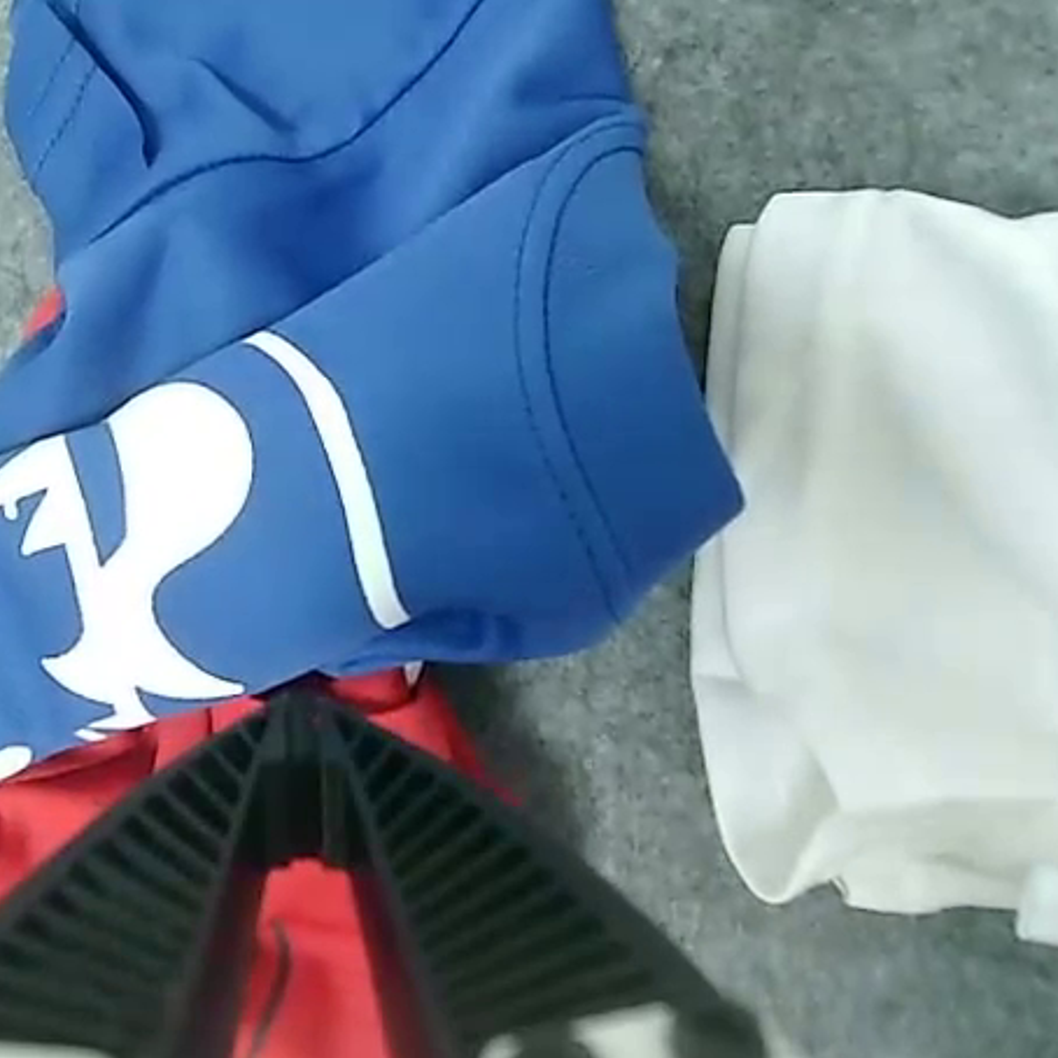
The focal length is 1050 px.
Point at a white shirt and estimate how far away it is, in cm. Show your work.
Position in the image: (919, 572)
Opposite edges: (908, 192), (908, 914)
Size in pixels = 914 - 192 = 722 px
Actual size ≈ 13.0 cm
Distance from the camera = focal length * actual size / size in pixels = 1050 * 13.0 / 722 = 18.9 cm
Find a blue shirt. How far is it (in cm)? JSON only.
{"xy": [339, 336], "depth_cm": 17.2}
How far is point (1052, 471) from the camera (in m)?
0.18
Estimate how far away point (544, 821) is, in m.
0.22
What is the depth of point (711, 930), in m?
0.21
